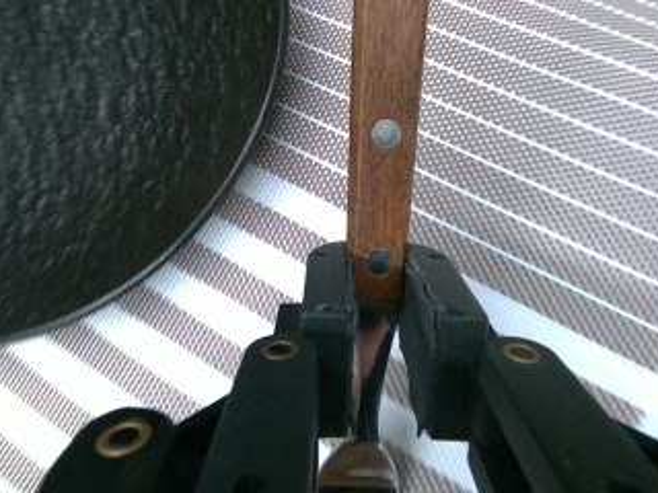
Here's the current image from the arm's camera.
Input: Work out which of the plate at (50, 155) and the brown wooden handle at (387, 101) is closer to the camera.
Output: The brown wooden handle.
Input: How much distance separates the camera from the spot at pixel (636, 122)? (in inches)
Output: Approx. 5.7 in.
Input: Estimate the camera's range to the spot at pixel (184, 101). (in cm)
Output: Approx. 15.8 cm.
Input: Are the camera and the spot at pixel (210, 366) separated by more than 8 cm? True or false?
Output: True.
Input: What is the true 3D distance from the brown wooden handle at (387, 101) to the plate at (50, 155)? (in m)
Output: Approx. 0.147 m.
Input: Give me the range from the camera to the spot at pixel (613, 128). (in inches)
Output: Approx. 5.7 in.
